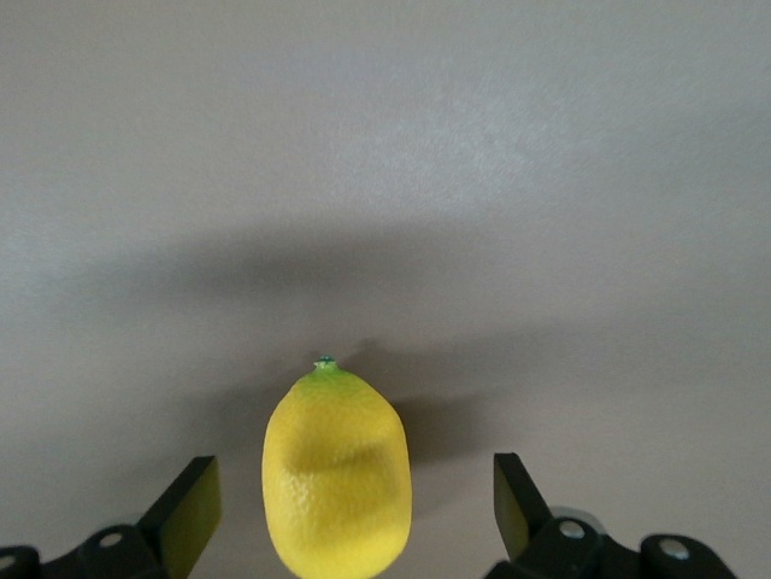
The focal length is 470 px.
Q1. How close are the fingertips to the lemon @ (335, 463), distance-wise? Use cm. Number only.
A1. 0.8

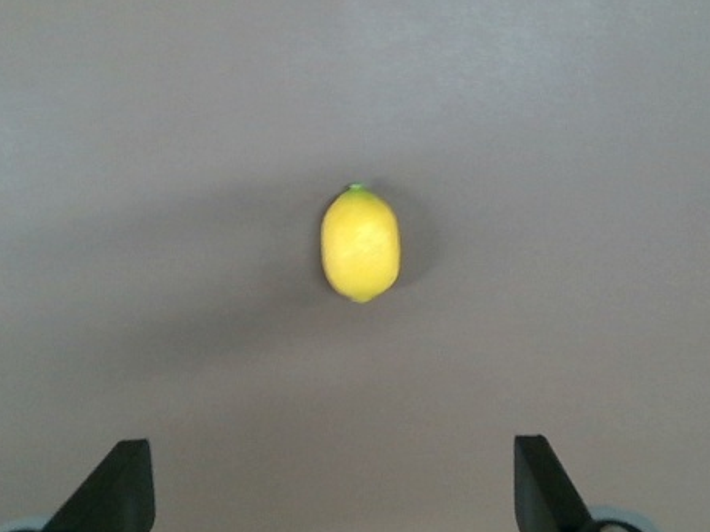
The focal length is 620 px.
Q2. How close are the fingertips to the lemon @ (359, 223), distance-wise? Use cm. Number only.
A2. 31.2

